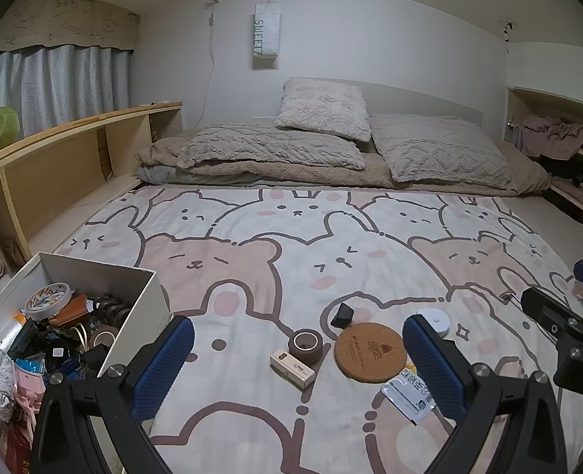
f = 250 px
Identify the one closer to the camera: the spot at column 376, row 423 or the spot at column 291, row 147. the spot at column 376, row 423
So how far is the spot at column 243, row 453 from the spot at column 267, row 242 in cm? 41.5cm
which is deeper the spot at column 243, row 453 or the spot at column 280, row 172 the spot at column 280, row 172
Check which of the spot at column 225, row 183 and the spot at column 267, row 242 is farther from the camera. the spot at column 225, row 183
